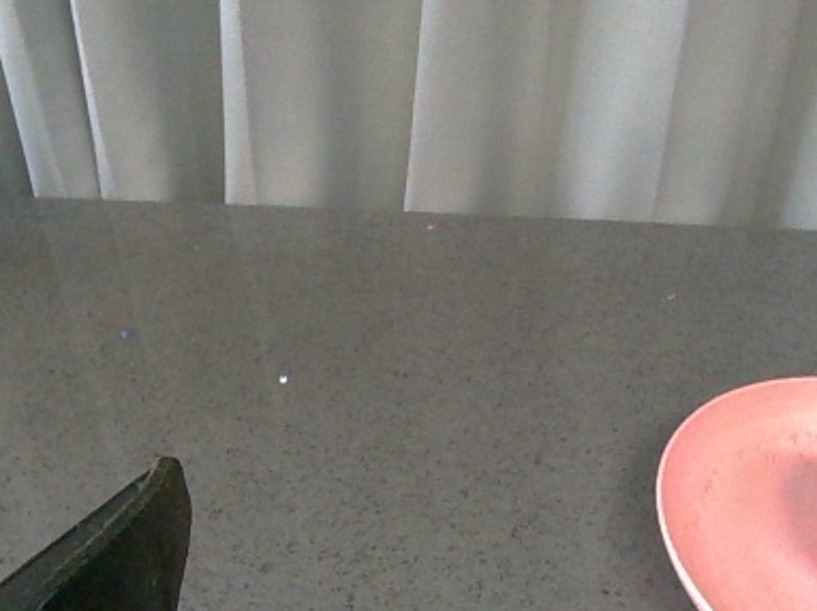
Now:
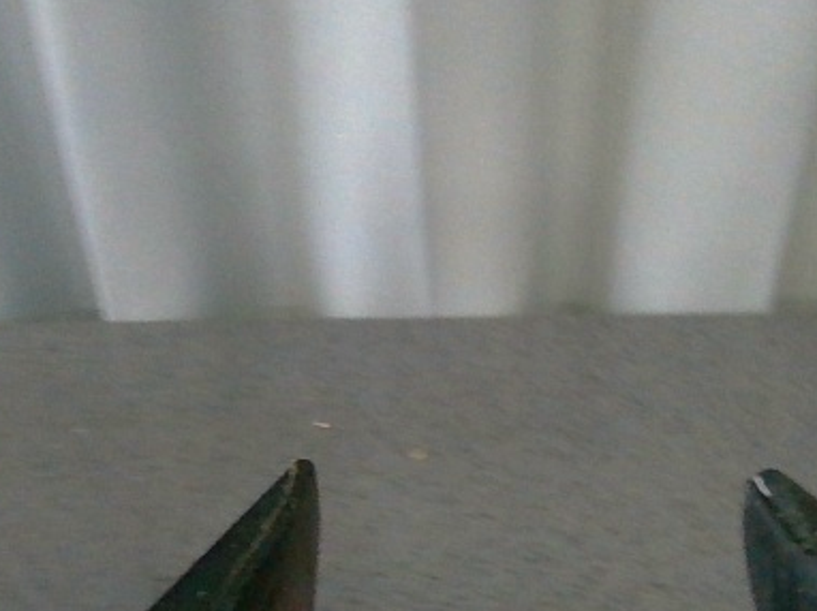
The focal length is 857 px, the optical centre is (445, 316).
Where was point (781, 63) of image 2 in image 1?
out of view
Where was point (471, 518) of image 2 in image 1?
[721, 333]
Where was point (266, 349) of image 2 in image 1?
[537, 238]
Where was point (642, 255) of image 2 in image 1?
[815, 184]
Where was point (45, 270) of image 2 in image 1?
[371, 175]
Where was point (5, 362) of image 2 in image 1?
[347, 236]
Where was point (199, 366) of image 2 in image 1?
[493, 245]
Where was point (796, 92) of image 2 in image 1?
out of view
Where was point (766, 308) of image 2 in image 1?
out of view
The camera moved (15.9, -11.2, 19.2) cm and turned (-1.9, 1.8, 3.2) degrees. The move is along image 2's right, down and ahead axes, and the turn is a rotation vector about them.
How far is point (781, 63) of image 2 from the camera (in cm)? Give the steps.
Same point in image 1: out of view, so can't triangulate
Depth ≈ 43.7 cm
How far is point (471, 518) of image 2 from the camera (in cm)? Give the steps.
Same point in image 1: (721, 333)
Lens distortion: small
Without the rotation = (721, 333) rotated by (1.9, -1.8, -3.2) degrees = (691, 290)
Parallax in y = 290 - 518 = -228 px
Pixels from centre = 290 - 316 = -26 px
Depth = (focal length × move down - pixels from centre × move ahead) / parallax = (857 × (-11.2) - (-26) × 19.2) / (-228) = (-9598.4 - (-499.2)) / (-228) = -9099.2 / (-228) = 39.9 cm
